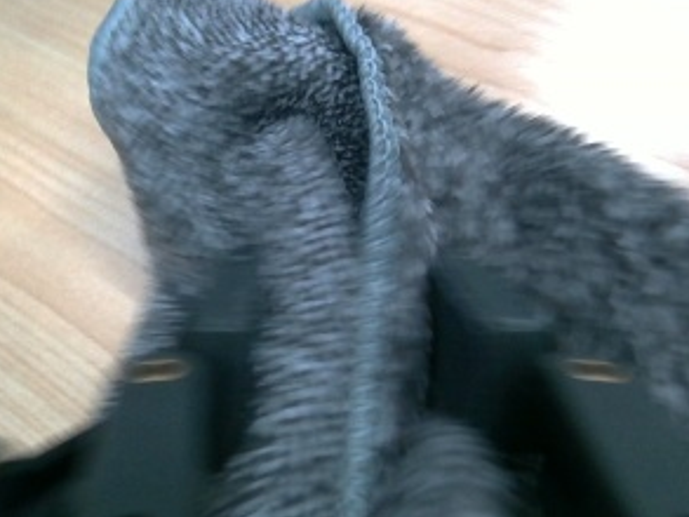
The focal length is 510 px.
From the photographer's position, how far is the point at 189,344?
7.2cm

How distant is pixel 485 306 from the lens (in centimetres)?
8.1

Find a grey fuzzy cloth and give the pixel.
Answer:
[417,269]

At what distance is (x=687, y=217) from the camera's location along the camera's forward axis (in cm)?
10.1

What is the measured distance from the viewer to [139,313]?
4.21 inches

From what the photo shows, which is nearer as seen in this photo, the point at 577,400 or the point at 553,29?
the point at 577,400

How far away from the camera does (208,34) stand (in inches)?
4.86

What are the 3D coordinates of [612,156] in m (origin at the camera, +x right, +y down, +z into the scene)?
(0.056, -0.021, 0.112)

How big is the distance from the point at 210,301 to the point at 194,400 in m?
0.022

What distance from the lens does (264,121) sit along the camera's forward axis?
4.55 inches

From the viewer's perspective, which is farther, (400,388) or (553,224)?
(553,224)

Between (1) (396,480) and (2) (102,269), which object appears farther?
(2) (102,269)

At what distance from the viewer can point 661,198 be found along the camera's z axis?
0.340ft

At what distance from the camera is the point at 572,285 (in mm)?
101

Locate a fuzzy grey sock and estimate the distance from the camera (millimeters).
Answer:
[417, 207], 99 millimeters

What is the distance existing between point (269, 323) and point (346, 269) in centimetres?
1.8

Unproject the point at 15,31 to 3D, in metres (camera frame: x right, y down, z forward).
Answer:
(-0.106, -0.073, 0.155)
